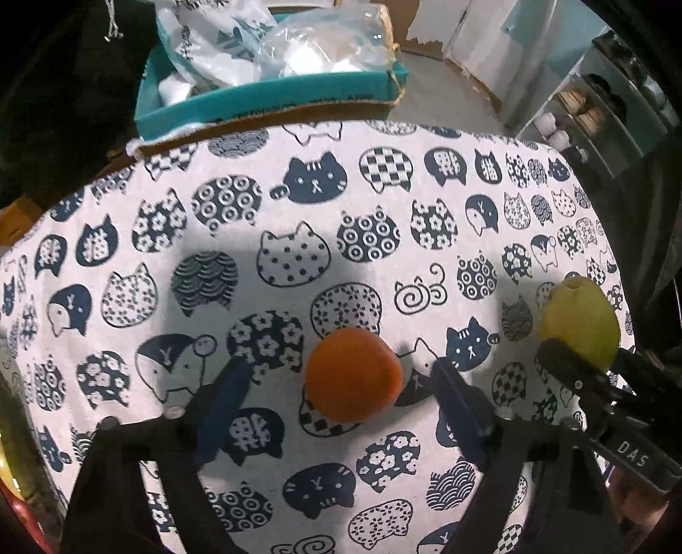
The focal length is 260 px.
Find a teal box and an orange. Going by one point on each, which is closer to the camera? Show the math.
Teal box: pixel (223, 105), depth: about 21.0 cm
Orange: pixel (354, 373), depth: about 10.0 cm
Compare the depths: 10.0 < 21.0
Closer to the camera: orange
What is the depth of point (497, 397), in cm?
14.8
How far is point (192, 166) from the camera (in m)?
0.130
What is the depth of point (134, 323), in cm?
11.2
